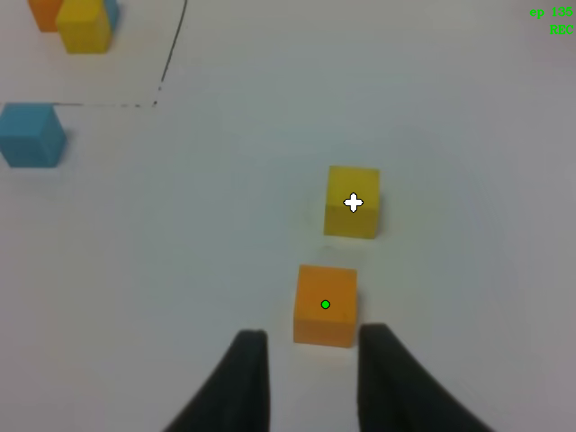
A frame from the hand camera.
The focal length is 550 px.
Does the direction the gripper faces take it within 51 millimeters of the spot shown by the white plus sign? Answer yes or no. no
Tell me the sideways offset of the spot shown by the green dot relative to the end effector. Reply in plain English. Lining my fingers up with the spot shown by the green dot takes a sideways move of 28 millimeters to the right.
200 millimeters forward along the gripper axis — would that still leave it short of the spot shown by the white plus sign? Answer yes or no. yes
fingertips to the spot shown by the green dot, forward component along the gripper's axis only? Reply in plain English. The gripper's remaining advance to be level with the spot shown by the green dot is 213 millimeters.
